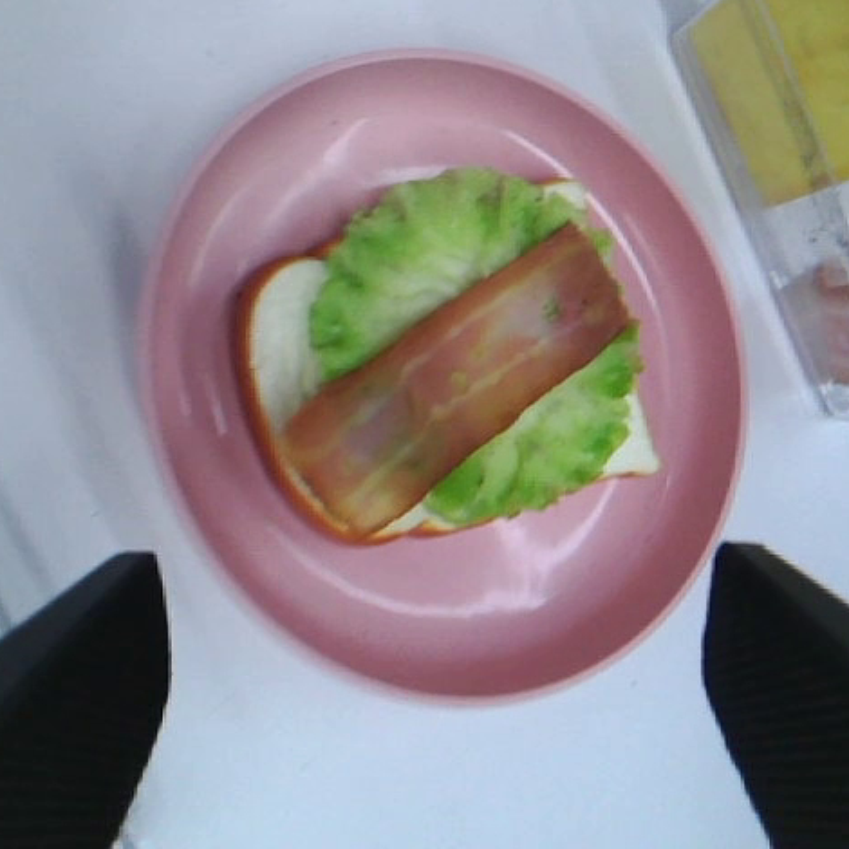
Placing ten identical items end to end, which would make the shorter row: ten of the plate at (503, 606) or the bacon strip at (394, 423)? Return JSON.
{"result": "the bacon strip"}
Could a hand that only just wraps around the plate at (503, 606) manage to wrap around the bacon strip? Return JSON.
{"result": "yes"}
